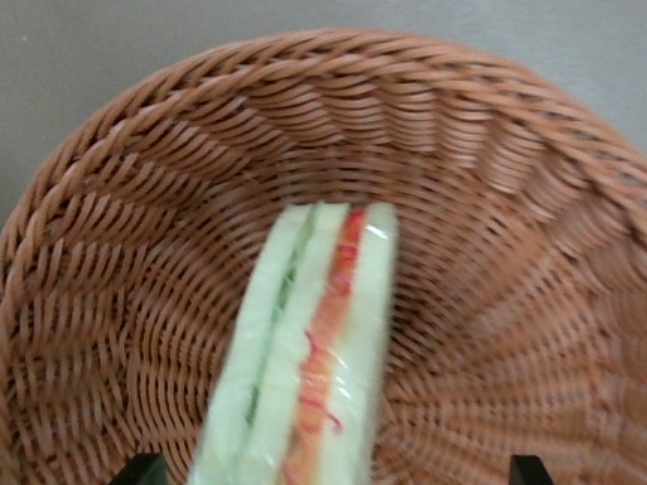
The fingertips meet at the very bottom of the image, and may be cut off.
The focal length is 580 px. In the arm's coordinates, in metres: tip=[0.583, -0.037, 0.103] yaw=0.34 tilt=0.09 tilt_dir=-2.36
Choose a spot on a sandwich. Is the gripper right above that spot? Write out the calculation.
Sandwich: pixel (295, 419)
Spot straight below the gripper: (347, 445)
Offset right in the picture ≈ -0.016 m
Offset up in the picture ≈ 0.007 m
Picture right, in the arm's axes = (cos(yaw), sin(yaw)) = (cos(0.34), sin(0.34)) = (0.943, 0.333)
Picture up, in the arm's axes = (-sin(yaw), cos(yaw)) = (-0.333, 0.943)
Move = offset right × picture right + offset up × picture up = -0.016 × (0.943, 0.333) + 0.007 × (-0.333, 0.943) = (-0.017, 0.001) m
Goal = tip + move = (0.583, -0.037) + (-0.017, 0.001) = (0.566, -0.036) m
Length of the move = √((-0.017)² + 0.001²) = 0.017 m
Lined up (within 0.02 m)? 0.017 < 0.02, so yes
